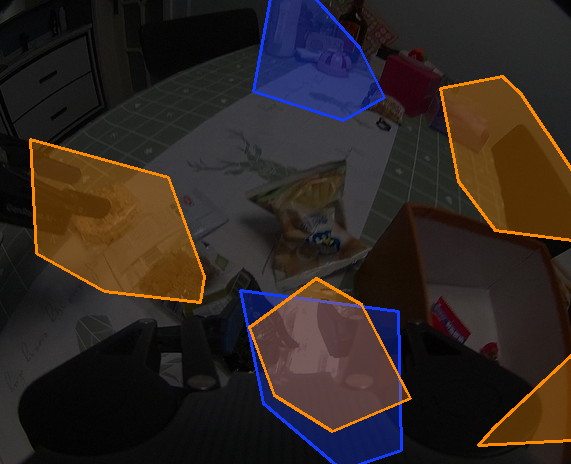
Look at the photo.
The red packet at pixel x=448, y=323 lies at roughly 0.239 m from the camera.
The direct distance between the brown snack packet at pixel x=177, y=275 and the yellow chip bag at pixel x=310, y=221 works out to 0.129 m.
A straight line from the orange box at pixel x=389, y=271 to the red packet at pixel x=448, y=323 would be 0.126 m long.
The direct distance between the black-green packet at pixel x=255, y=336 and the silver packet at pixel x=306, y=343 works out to 0.045 m.
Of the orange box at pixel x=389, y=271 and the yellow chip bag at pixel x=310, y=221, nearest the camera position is the orange box.
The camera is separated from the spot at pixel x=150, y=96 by 0.446 m.
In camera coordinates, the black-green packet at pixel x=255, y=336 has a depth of 0.195 m.
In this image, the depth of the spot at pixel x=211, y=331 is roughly 0.091 m.
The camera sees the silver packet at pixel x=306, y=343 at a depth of 0.210 m.
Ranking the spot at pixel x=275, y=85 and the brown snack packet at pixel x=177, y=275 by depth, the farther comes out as the spot at pixel x=275, y=85.
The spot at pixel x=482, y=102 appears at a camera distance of 0.618 m.
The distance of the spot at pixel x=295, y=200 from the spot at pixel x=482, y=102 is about 0.832 m.
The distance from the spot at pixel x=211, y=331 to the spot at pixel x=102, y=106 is 2.137 m.
